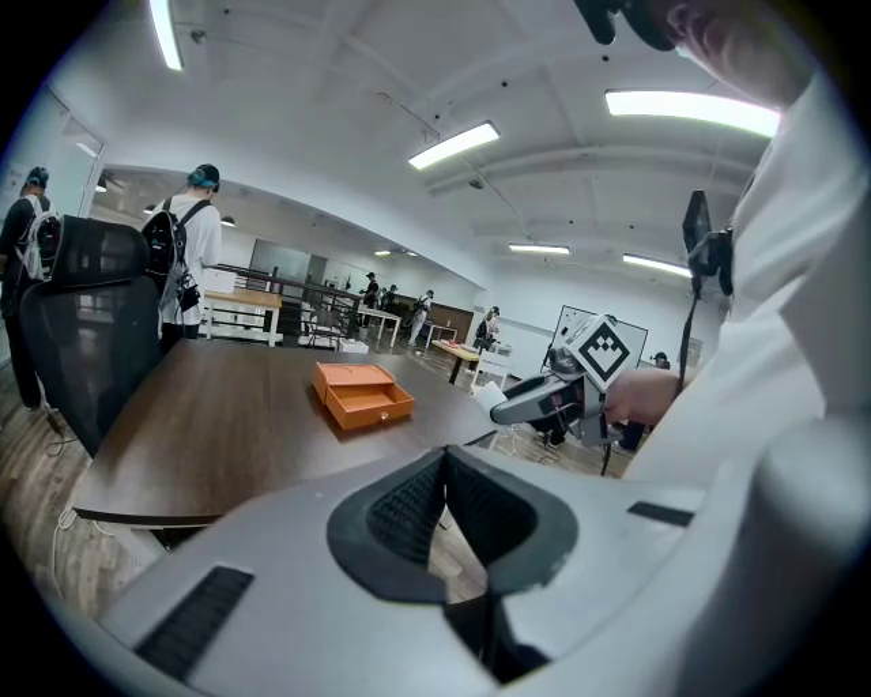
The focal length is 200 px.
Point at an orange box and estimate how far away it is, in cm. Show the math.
Location: (361, 395)
Edge pixels: (319, 397), (413, 397)
Span in pixels = 413 - 319 = 94 px
Actual span ≈ 29.8 cm
Depth = focal length × actual span / span in pixels = 200 × 29.8 / 94 = 63.4 cm
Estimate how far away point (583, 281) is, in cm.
405.5
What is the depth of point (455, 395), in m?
0.955
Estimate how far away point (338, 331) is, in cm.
317.6
